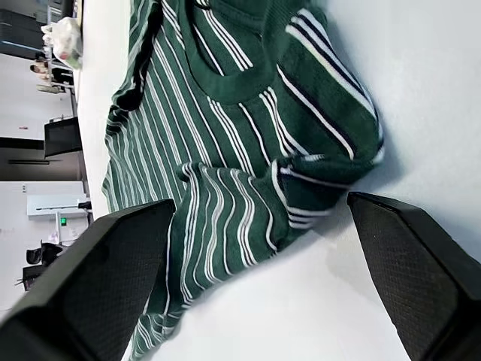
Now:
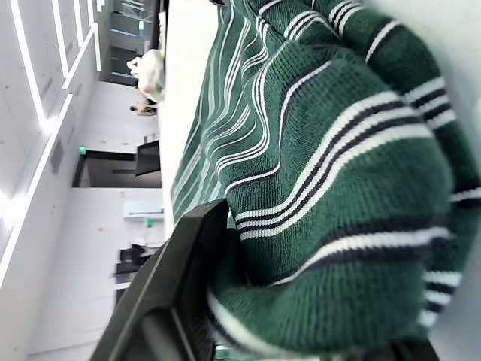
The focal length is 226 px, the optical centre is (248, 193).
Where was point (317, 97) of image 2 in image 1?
moved
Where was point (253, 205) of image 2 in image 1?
moved
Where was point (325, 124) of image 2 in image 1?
moved
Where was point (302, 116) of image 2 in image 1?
moved
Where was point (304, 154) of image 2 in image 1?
moved
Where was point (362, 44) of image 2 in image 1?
moved
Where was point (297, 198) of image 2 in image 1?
moved
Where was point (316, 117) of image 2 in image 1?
moved
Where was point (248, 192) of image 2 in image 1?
moved
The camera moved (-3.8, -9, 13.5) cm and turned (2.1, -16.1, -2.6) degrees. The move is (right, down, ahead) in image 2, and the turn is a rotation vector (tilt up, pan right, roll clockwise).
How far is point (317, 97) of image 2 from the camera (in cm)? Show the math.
Match in image 1: it moved, so can't triangulate
Estimated depth ≈ 6.1 cm
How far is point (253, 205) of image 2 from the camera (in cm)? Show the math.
Match in image 1: it moved, so can't triangulate
Estimated depth ≈ 8.2 cm
